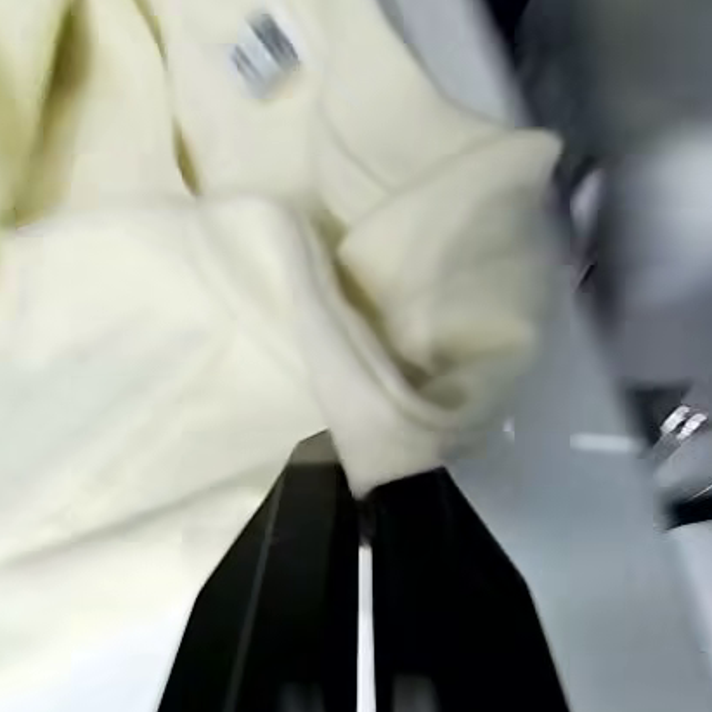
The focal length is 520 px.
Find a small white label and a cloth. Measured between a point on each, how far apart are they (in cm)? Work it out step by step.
Small white label: pixel (262, 56), depth ≈ 13.2 cm
Cloth: pixel (63, 421), depth ≈ 13.9 cm
Difference in the image plane ≈ 10.7 cm
Depth difference = 13.9 − 13.2 = 0.7 cm
Total distance = √(difference in the image plane² + depth difference²) = √(10.7² + 0.7²) = 10.7 cm
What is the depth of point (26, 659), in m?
0.135
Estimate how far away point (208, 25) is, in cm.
13.7
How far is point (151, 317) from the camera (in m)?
0.132
